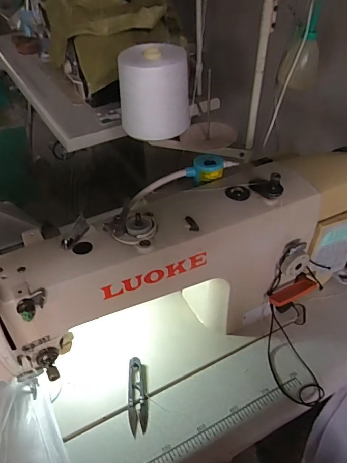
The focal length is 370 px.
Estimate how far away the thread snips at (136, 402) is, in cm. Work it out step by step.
Edges: (135, 357), (135, 438)
True size ≈ 11.0 cm
Size in the image = 438 − 357 = 81 px
Depth = focal length × true size / size in the image = 370 × 11.0 / 81 = 50.2 cm
